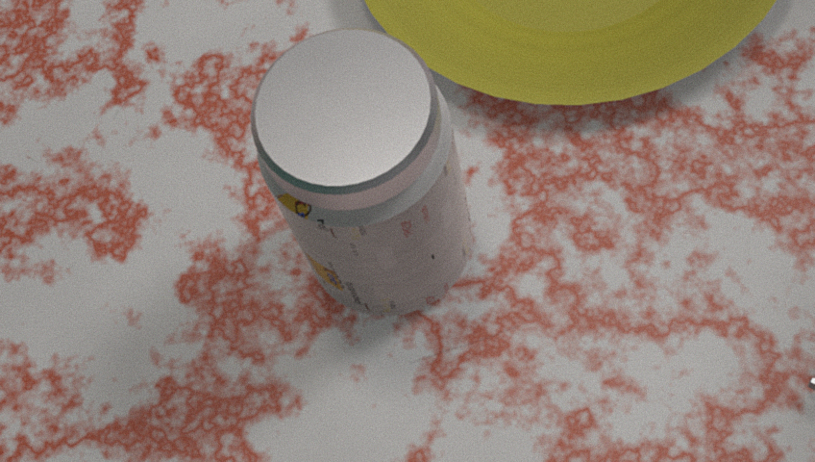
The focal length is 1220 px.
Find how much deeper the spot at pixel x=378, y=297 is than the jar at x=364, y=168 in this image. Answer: by 7.2 centimetres
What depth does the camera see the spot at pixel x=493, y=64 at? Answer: 47.8 centimetres from the camera.
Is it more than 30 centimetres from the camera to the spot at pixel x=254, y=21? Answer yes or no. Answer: Yes.
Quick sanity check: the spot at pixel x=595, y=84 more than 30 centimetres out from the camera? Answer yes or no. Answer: Yes.
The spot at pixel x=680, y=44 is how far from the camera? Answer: Its depth is about 47.1 centimetres.
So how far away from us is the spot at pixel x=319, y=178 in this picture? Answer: Roughly 36.1 centimetres.
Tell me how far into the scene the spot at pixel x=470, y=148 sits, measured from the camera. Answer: It's about 48.0 centimetres away.
